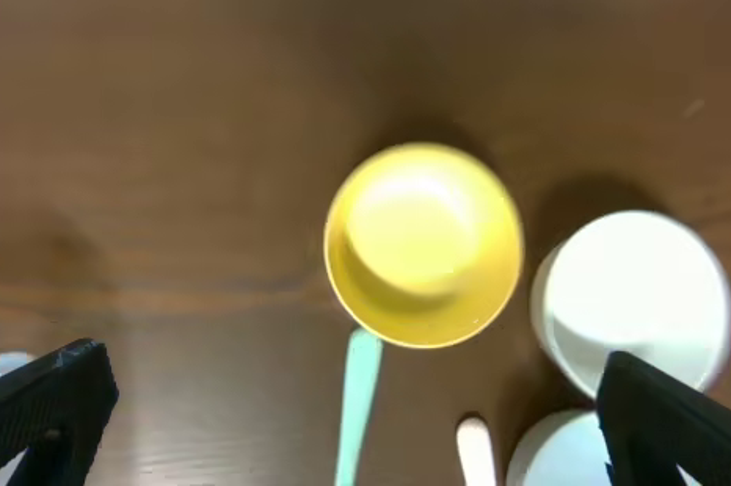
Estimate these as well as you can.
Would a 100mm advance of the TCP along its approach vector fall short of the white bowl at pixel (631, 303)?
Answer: yes
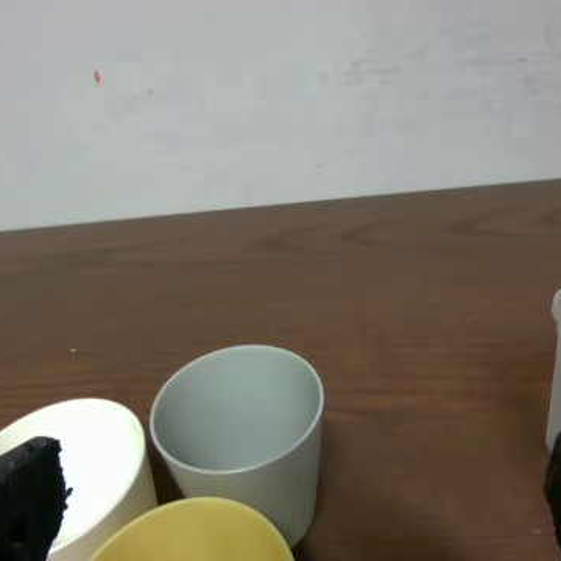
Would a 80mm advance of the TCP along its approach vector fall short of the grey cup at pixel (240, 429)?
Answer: yes
